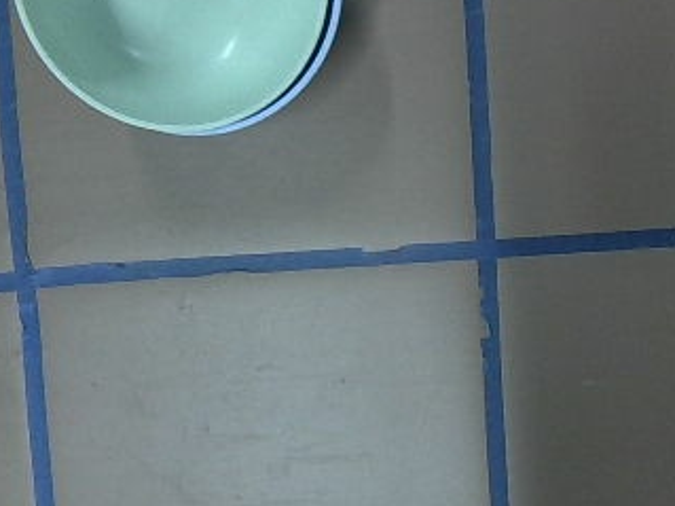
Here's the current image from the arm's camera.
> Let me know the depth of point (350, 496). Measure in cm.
52.4
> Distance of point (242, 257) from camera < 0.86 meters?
yes
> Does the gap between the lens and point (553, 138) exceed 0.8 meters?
no
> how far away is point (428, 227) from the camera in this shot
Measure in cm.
51.0
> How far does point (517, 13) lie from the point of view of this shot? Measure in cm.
49.7
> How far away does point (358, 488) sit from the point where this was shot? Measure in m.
0.524
